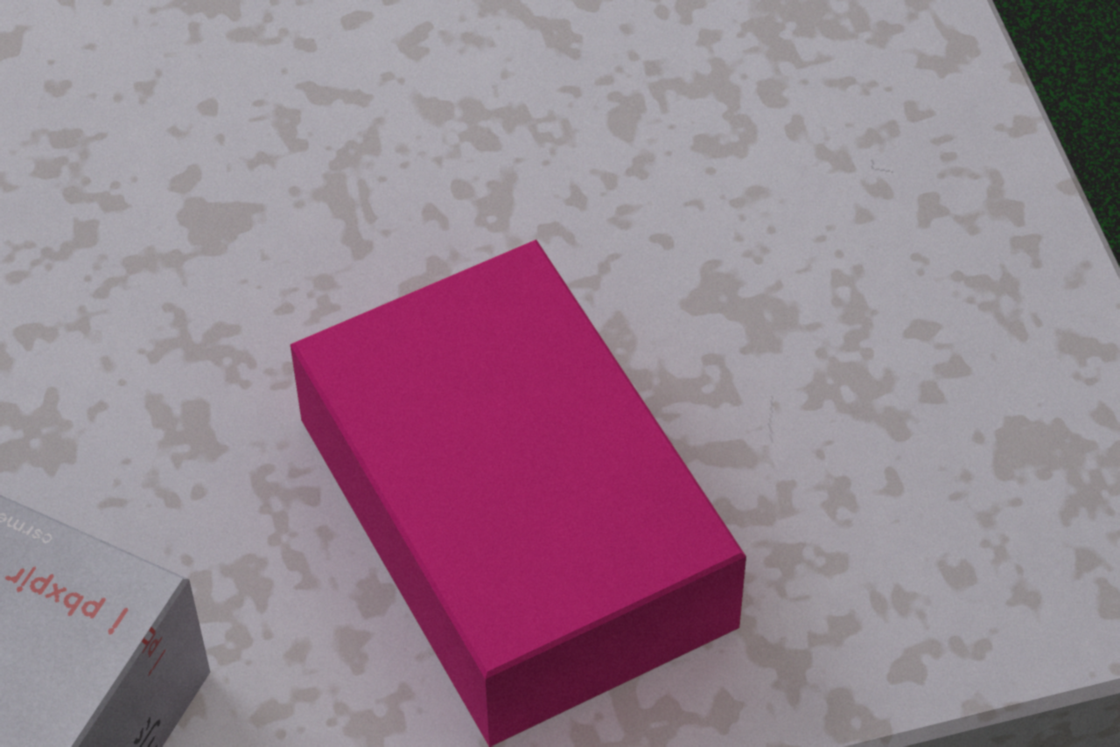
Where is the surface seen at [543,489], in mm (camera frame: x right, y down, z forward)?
(-3, 21, 513)

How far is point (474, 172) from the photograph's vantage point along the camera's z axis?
59.1cm

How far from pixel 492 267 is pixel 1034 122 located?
0.433 feet

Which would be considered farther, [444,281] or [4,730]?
[444,281]

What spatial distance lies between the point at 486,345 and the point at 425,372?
0.013m

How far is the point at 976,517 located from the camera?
542mm

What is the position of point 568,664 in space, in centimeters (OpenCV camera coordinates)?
(0.2, 5.2, 50.4)

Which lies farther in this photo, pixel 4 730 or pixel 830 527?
pixel 830 527

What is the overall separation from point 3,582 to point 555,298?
0.389ft

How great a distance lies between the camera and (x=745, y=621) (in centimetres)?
52.9

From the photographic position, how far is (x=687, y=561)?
504mm

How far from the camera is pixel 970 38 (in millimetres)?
612

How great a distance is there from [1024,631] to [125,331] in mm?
189

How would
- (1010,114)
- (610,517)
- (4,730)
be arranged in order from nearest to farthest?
(4,730)
(610,517)
(1010,114)

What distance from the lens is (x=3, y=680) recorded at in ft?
1.583

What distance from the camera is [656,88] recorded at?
0.604 m

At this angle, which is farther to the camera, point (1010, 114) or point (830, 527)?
point (1010, 114)

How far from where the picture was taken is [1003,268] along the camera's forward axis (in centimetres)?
57.6

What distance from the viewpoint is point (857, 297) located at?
57.2 centimetres

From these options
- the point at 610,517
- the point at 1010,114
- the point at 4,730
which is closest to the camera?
the point at 4,730

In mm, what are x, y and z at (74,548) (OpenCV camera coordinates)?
(-86, 31, 497)

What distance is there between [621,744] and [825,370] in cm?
9.4

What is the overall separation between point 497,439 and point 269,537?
0.053m
